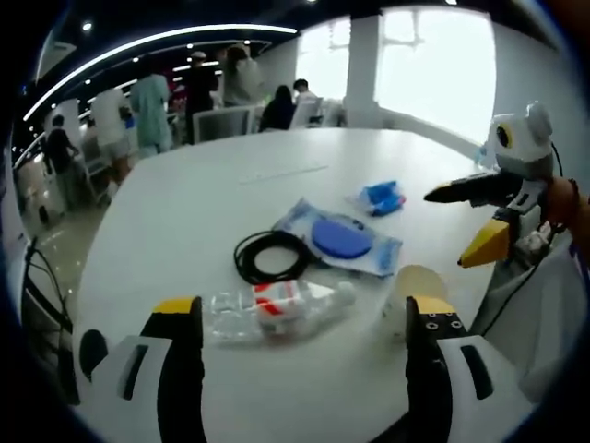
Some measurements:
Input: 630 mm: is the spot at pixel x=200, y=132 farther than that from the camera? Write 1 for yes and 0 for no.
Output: 1
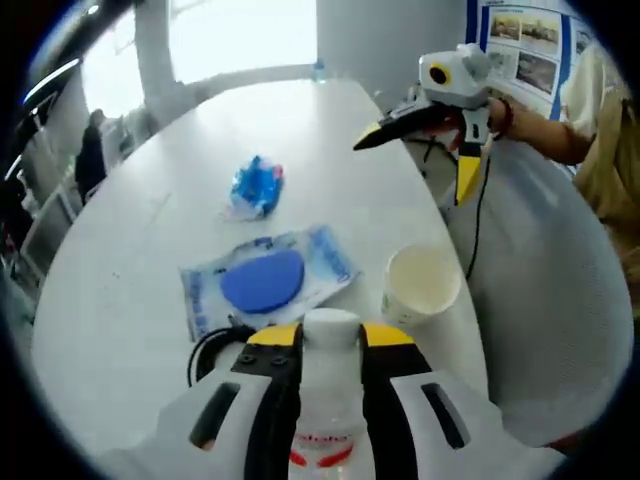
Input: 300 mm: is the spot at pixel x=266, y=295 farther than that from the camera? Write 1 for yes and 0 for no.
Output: 0
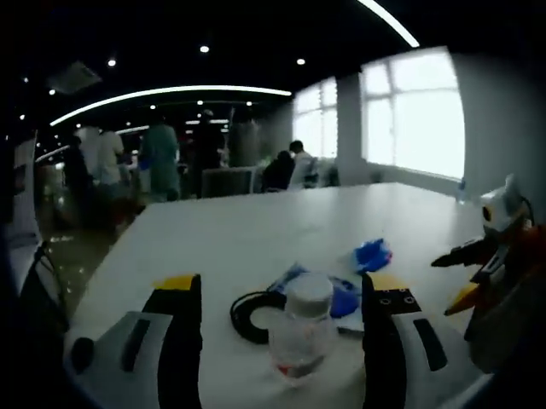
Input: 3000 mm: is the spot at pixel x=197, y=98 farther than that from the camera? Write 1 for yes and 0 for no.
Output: 1
